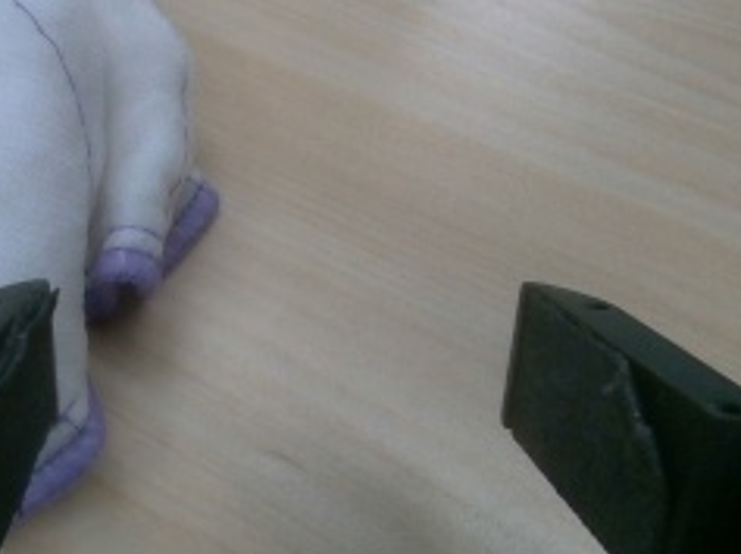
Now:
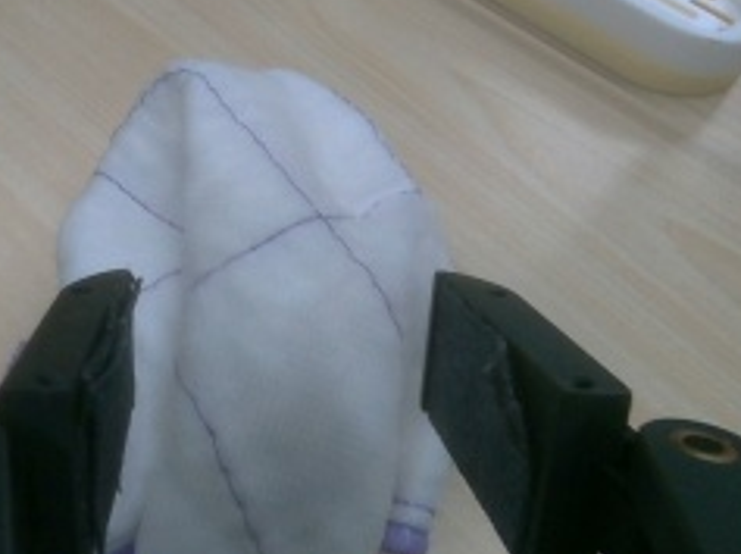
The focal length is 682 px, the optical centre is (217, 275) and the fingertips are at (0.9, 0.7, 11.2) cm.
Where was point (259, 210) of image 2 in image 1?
out of view
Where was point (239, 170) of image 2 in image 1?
out of view
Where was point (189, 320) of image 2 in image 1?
out of view
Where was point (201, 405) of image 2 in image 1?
out of view
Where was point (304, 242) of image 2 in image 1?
out of view
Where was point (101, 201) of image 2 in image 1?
out of view
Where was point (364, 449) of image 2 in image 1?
[23, 147]
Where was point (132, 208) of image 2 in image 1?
out of view
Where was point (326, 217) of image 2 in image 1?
out of view
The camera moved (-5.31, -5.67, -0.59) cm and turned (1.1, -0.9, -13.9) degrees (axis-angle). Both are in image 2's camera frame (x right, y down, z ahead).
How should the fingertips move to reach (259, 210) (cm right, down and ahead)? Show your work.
Match in image 1: out of view, so can't triangulate
Depth by eye ≈ 13.1 cm
Right of the camera = (x - centre x) · depth / focal length = (259 - 217) · 13.1 / 682 = 0.8 cm
Down from the camera = (y - centre y) · depth / focal length = (210 - 275) · 13.1 / 682 = -1.2 cm
From the fingertips = (right, down, depth) - fingertips = (0.8, -1.2, 13.1) - (0.9, 0.7, 11.2) = (-0.1, -1.9, 1.9) cm
Would closing now pinch that exact spot? no
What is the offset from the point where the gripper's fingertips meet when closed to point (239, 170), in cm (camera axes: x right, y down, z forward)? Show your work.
Match in image 1: out of view, so can't triangulate
Depth by eye ≈ 13.5 cm
Right of the camera = (x - centre x) · depth / focal length = (239 - 217) · 13.5 / 682 = 0.4 cm
Down from the camera = (y - centre y) · depth / focal length = (170 - 275) · 13.5 / 682 = -2.1 cm
From the fingertips = (right, down, depth) - fingertips = (0.4, -2.1, 13.5) - (0.9, 0.7, 11.2) = (-0.5, -2.8, 2.3) cm
Would closing now pinch that exact spot? no
